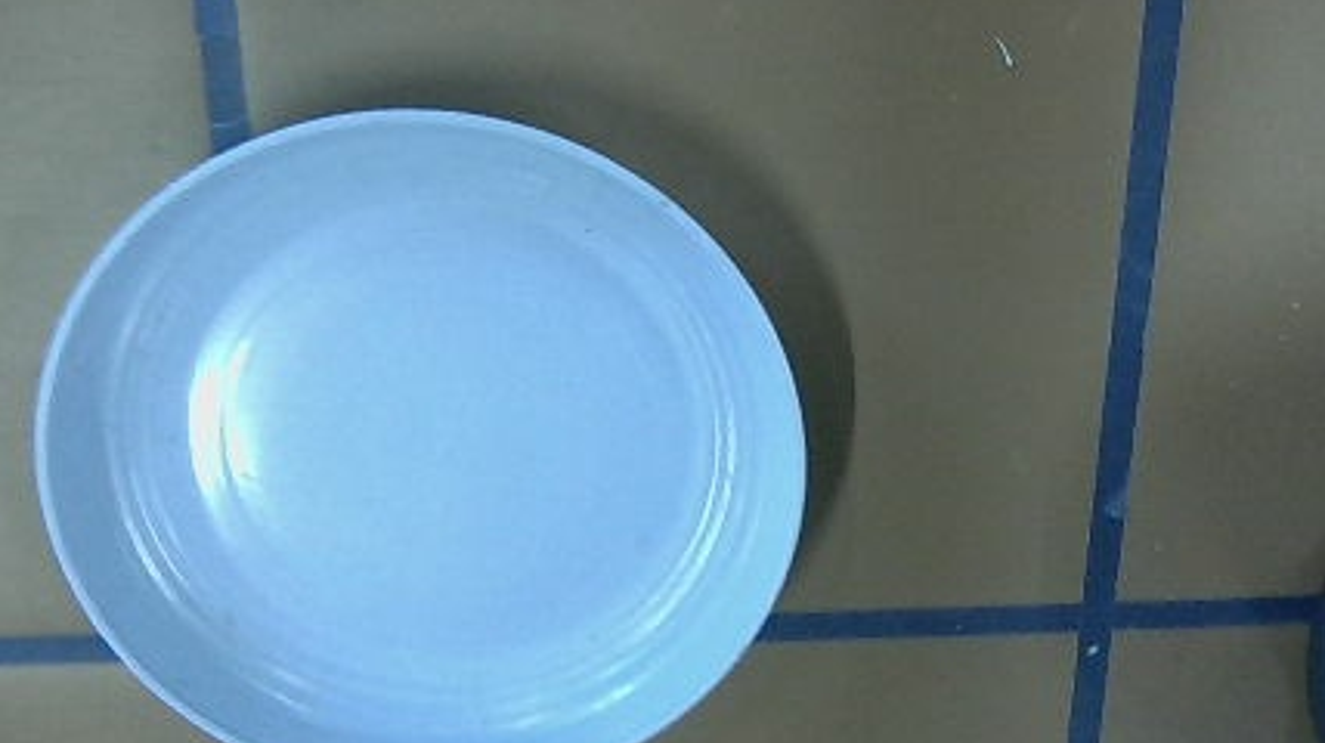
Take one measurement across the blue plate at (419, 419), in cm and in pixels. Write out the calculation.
Real span ≈ 20.2 cm
Edge pixels: (38, 453), (803, 453)
Span in pixels = 803 - 38 = 765 px
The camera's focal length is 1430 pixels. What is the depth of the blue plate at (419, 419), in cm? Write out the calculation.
Depth = focal length × real span / span in pixels = 1430 × 20.2 / 765 = 37.8 cm
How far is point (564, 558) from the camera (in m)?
0.414
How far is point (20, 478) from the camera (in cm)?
40.3
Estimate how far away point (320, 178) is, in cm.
36.6
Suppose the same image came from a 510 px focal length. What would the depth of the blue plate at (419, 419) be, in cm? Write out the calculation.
Depth = focal length × real span / span in pixels = 510 × 20.2 / 765 = 13.5 cm
